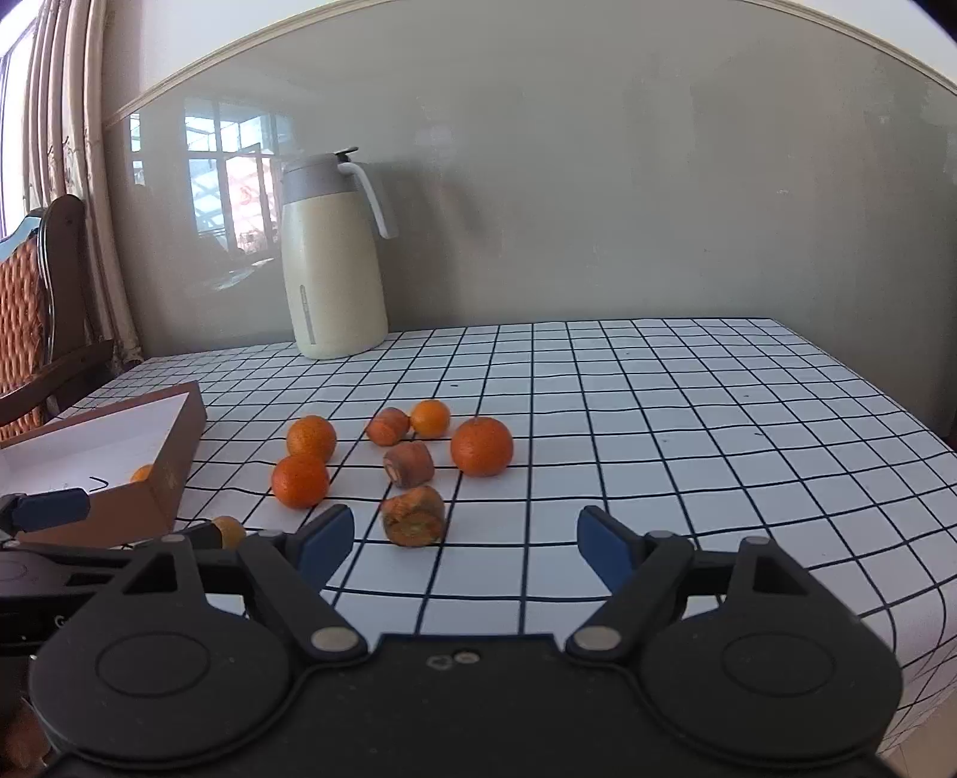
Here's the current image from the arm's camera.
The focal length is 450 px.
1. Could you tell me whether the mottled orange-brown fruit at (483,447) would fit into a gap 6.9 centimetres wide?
yes
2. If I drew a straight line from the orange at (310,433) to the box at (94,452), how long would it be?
32.0 centimetres
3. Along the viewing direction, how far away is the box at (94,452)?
37.8 centimetres
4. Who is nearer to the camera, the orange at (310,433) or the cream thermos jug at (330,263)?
the orange
